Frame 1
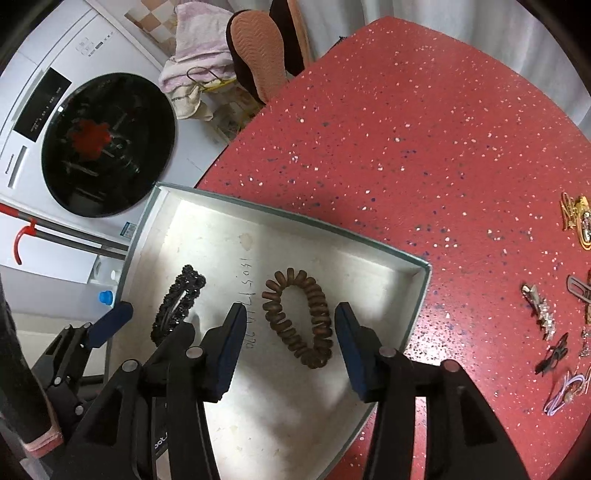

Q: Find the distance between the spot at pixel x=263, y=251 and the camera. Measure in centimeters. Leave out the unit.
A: 15.9
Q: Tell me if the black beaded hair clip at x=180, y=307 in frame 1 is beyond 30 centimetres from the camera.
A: No.
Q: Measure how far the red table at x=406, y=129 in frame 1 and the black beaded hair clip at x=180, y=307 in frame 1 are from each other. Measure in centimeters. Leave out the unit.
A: 23.6
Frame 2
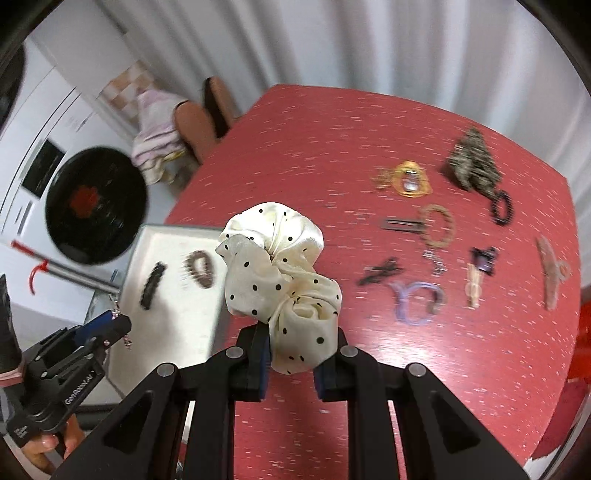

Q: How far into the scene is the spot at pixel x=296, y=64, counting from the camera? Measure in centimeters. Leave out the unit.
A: 41.0
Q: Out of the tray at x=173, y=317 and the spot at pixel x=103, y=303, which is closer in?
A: tray at x=173, y=317
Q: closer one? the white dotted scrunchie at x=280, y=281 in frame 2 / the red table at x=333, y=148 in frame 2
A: white dotted scrunchie
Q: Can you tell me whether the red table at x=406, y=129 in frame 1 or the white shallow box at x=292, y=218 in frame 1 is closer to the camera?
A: white shallow box
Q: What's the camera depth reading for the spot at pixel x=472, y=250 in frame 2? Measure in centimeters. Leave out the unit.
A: 22.1
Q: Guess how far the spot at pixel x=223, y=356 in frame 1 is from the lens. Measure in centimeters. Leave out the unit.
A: 8.0
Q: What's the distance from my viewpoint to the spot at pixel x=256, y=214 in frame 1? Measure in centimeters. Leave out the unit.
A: 14.7
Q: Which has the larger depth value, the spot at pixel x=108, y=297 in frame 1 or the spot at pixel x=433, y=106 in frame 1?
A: spot at pixel x=108, y=297 in frame 1
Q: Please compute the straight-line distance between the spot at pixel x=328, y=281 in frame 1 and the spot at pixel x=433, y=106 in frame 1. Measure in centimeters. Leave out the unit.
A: 18.9
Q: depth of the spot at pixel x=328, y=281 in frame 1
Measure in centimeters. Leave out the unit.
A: 14.2
